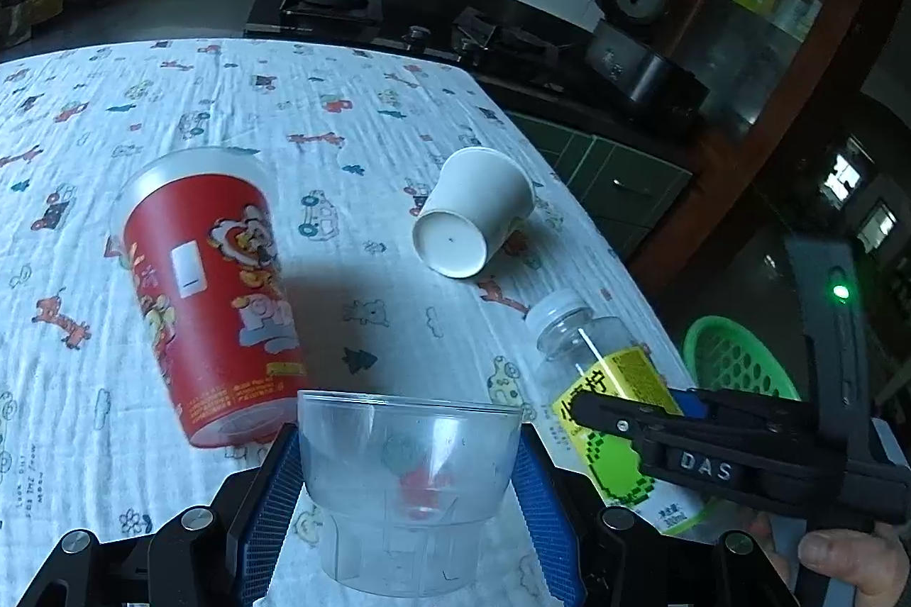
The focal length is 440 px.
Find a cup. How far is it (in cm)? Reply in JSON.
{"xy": [482, 198], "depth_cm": 27.4}
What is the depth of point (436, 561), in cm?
9.4
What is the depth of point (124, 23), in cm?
51.4
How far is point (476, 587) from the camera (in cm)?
17.7
